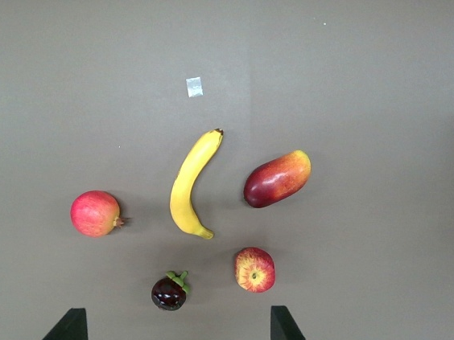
Operator: Say how far the small red apple @ column 254, row 267 is from the banana @ column 184, row 216. [centimeters]
Robot: 14.2
Operator: Width across the small red apple @ column 254, row 267, please. [centimeters]
Robot: 6.4
